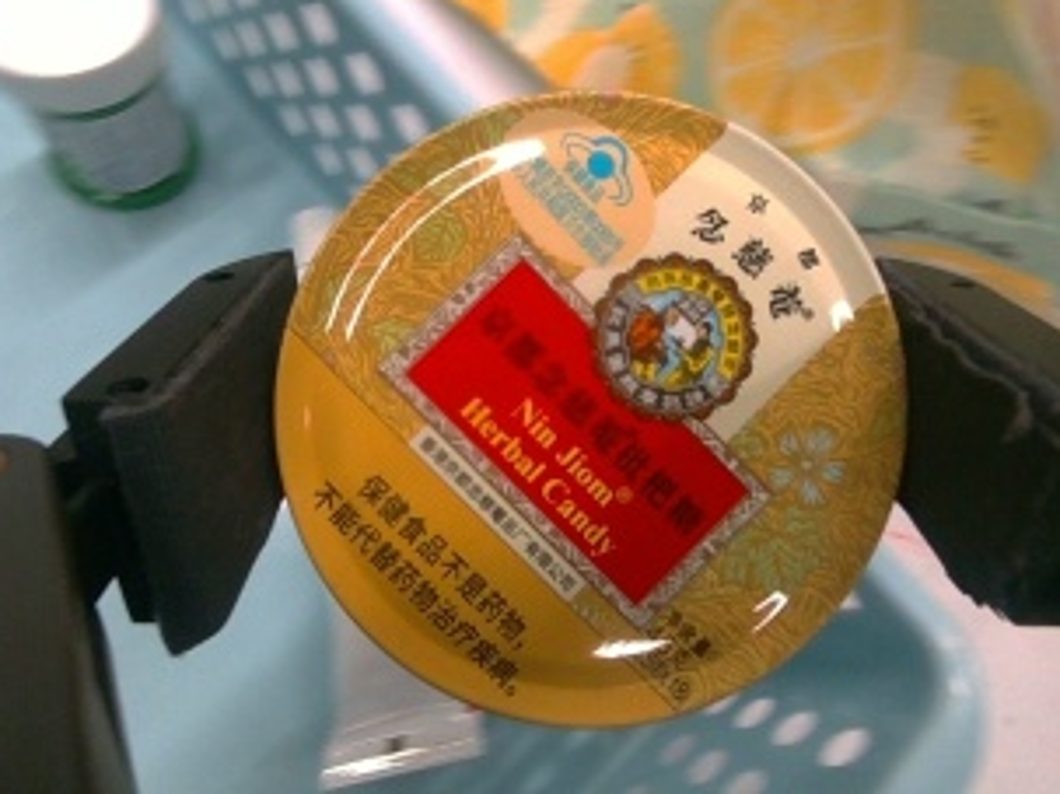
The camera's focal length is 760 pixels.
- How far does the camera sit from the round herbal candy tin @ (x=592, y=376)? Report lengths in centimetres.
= 7.6
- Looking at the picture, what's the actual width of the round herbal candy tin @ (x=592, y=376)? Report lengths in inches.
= 2.5
